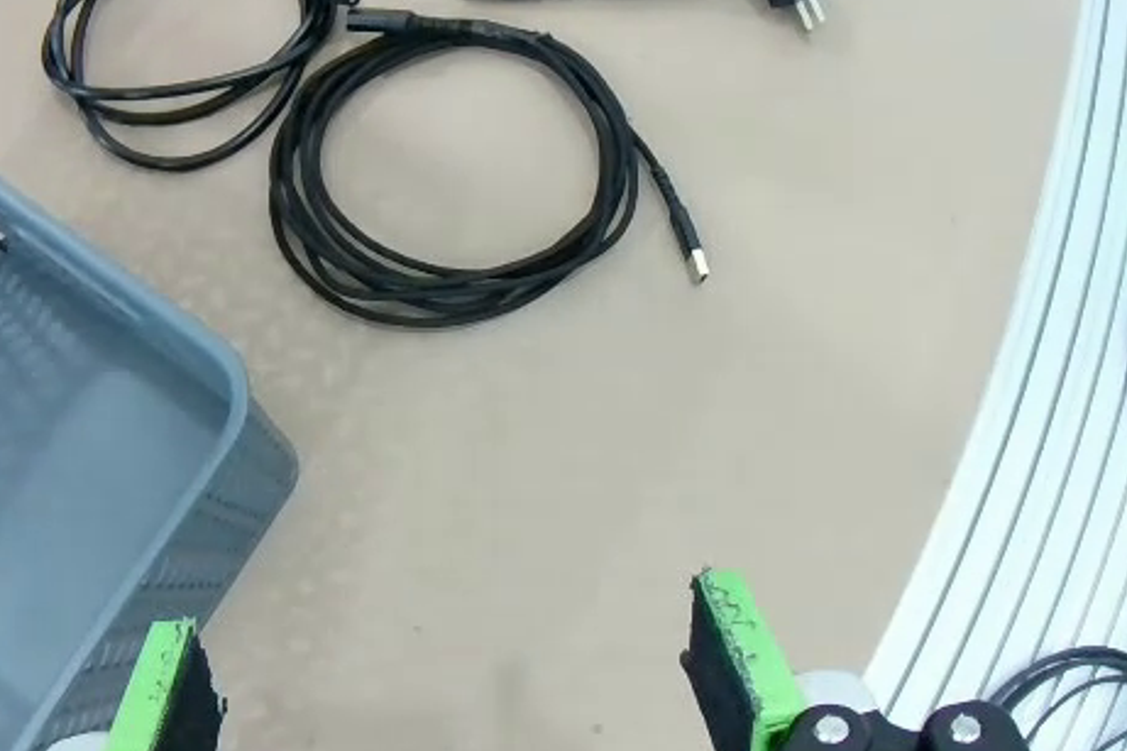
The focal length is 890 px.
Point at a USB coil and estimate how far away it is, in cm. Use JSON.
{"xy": [455, 174], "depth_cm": 41.2}
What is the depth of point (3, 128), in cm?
43.5
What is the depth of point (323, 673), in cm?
35.4
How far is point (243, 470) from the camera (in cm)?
28.8
